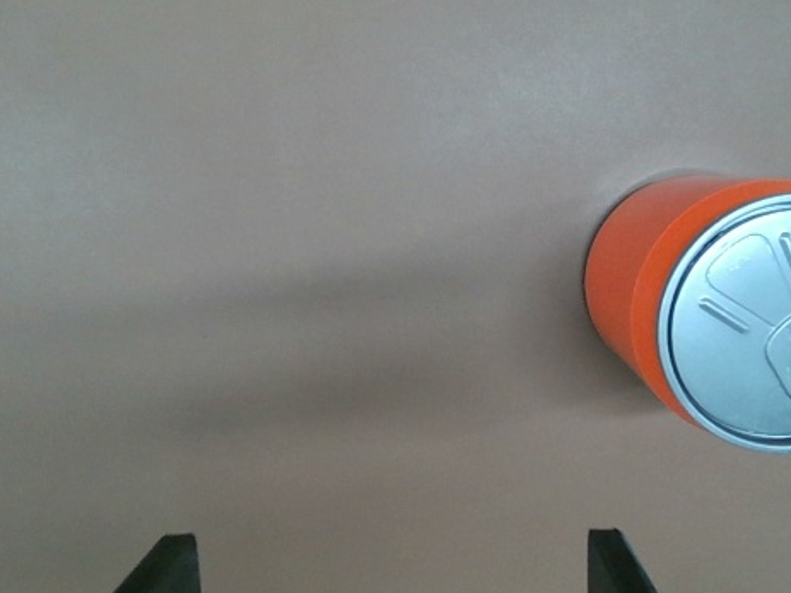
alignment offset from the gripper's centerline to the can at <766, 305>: Right: 217 millimeters; up: 28 millimeters
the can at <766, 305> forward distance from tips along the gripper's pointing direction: 249 millimeters
